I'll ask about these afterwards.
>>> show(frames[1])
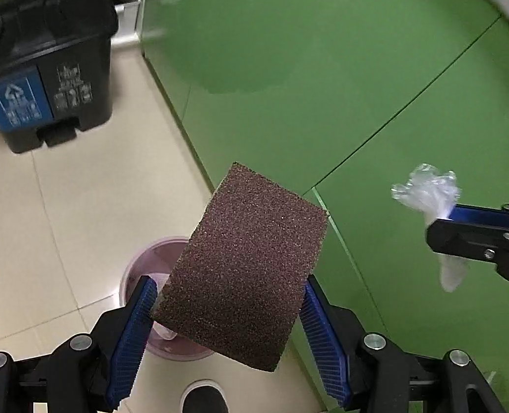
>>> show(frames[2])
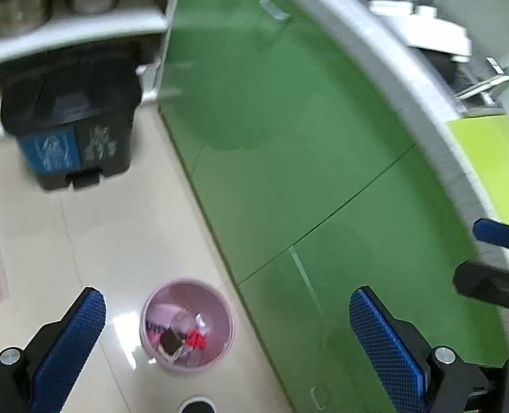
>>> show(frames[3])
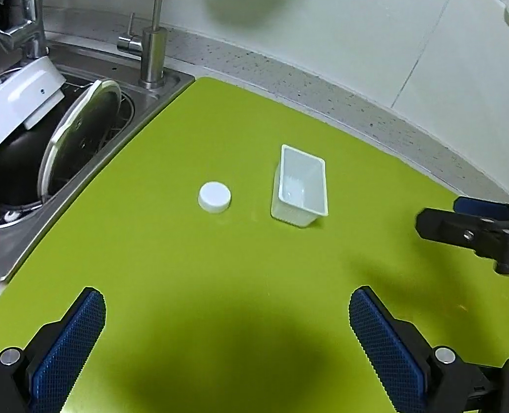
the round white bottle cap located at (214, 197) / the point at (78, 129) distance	17.5cm.
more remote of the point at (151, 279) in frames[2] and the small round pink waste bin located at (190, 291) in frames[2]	The point at (151, 279) in frames[2].
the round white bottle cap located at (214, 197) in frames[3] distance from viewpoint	29.5cm.
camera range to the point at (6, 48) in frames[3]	33.2cm.
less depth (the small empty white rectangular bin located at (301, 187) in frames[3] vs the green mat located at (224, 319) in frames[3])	The green mat.
